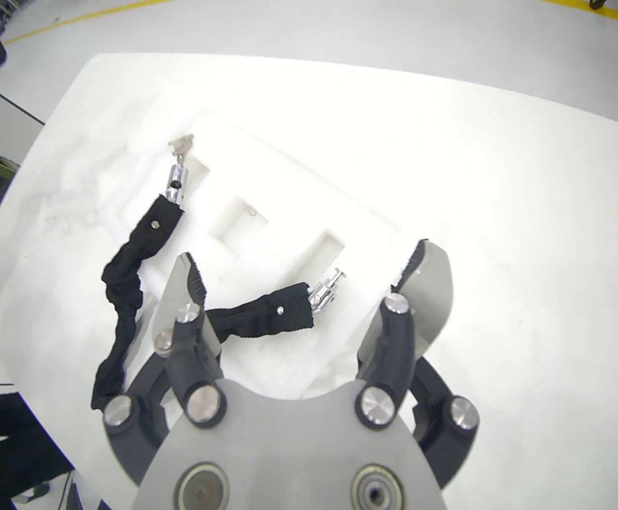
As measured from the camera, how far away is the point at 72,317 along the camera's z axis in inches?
11.45

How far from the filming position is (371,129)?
25.7cm

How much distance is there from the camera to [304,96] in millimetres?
291

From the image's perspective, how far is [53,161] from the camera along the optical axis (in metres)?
0.38

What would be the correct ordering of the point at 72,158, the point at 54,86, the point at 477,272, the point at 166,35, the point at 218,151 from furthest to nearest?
the point at 54,86, the point at 166,35, the point at 72,158, the point at 218,151, the point at 477,272

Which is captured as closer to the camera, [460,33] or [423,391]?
[423,391]

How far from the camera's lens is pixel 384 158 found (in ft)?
0.80

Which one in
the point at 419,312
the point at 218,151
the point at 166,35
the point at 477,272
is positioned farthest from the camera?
the point at 166,35

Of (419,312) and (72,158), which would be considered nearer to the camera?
(419,312)

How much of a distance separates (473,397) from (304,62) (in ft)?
1.37

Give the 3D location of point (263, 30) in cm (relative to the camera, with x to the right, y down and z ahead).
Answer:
(-20.9, -123.7, 127.1)

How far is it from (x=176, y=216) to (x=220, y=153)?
0.09 metres

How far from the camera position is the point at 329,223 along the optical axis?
208mm

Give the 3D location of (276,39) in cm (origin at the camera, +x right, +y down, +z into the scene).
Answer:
(-13.1, -113.6, 122.7)

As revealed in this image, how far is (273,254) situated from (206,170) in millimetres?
130

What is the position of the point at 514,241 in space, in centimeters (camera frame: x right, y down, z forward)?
(19.2, -0.2, 19.3)

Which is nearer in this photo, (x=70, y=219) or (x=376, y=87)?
(x=376, y=87)

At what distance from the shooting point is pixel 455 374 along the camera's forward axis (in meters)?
0.18

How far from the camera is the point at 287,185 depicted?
0.23 metres

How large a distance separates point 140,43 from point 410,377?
2.44m

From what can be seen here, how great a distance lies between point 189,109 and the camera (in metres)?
0.32

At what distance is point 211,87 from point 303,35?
49.27 inches

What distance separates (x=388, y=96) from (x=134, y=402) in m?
0.33
